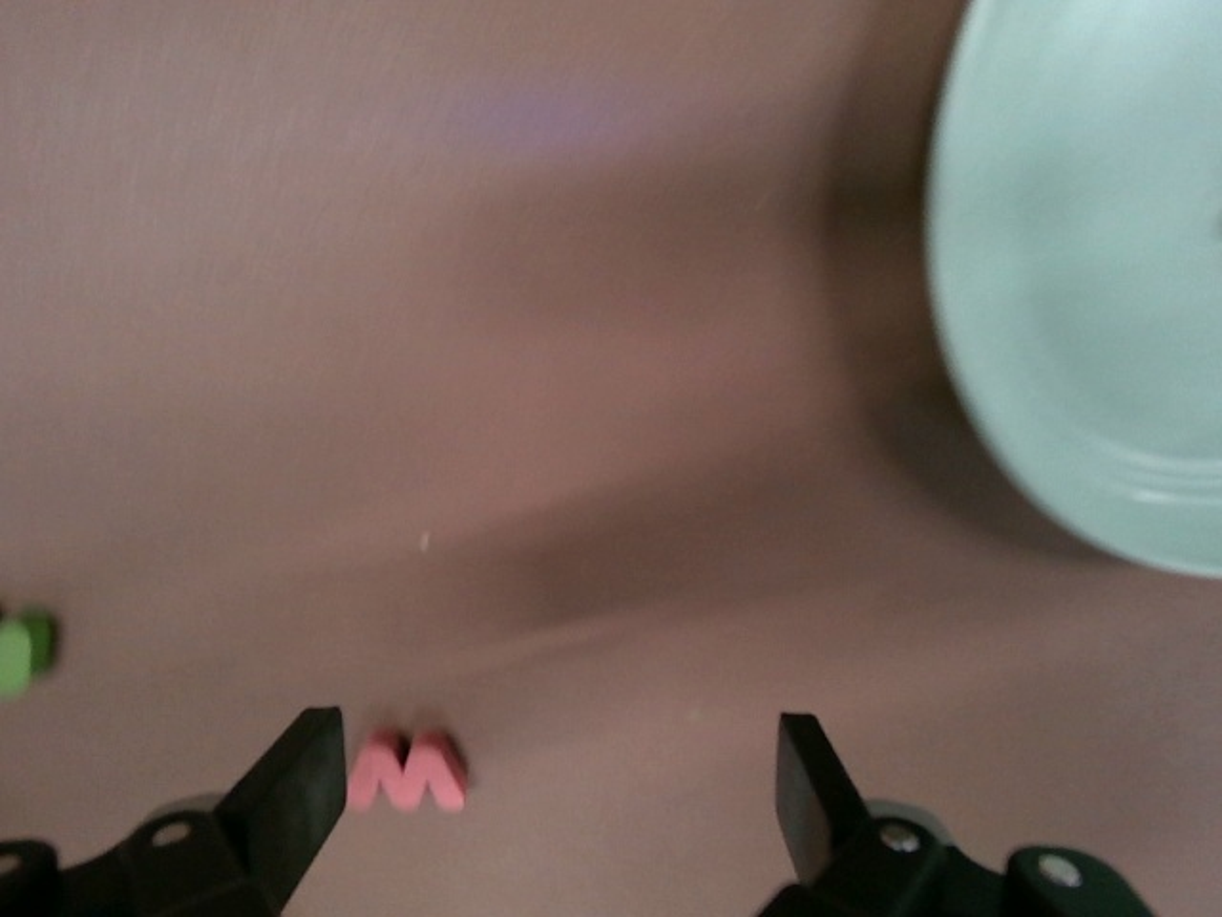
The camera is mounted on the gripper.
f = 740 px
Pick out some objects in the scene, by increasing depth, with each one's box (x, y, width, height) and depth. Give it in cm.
light green plate: [928, 0, 294, 575], 16.6 cm
green toy piece: [0, 606, 55, 91], 19.6 cm
pink letter M: [348, 732, 120, 80], 21.9 cm

